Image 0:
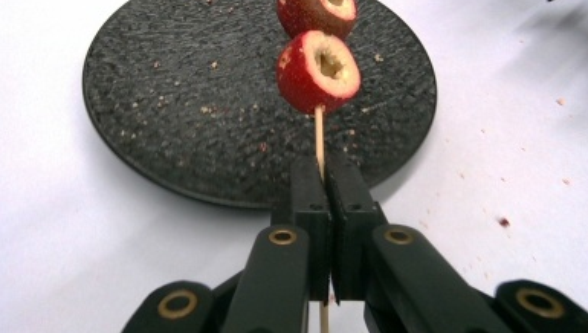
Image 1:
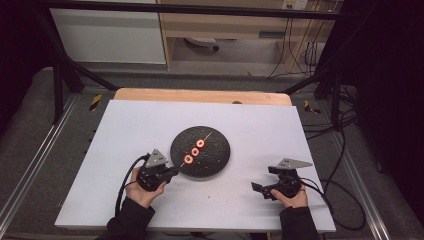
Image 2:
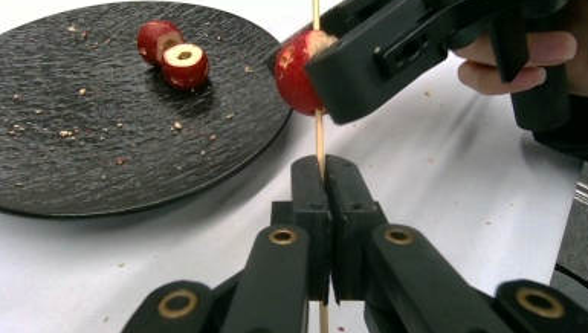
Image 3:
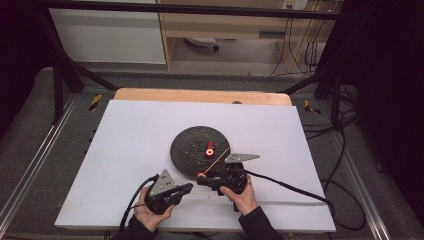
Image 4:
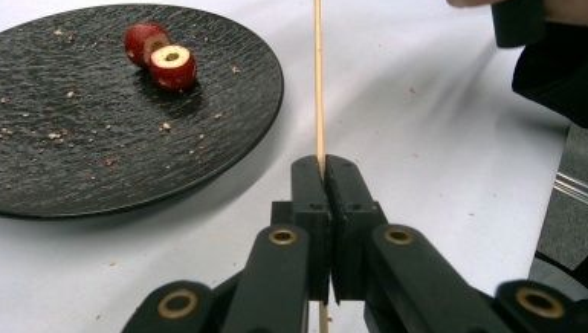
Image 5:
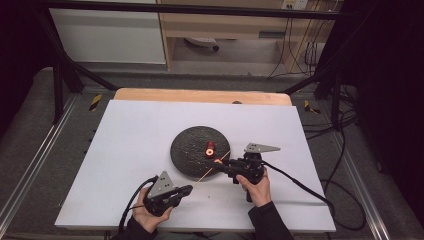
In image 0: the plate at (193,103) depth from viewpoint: 19.0 centimeters.
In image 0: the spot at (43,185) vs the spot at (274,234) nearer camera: The spot at (274,234).
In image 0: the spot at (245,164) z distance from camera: 16.7 centimeters.
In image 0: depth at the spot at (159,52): 20.5 centimeters.
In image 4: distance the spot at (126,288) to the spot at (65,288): 2.6 centimeters.
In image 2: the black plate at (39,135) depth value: 18.0 centimeters.
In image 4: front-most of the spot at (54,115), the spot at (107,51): The spot at (54,115).
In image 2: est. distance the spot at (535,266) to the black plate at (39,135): 27.1 centimeters.
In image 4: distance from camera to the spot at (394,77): 27.4 centimeters.
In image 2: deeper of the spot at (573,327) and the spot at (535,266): The spot at (535,266).
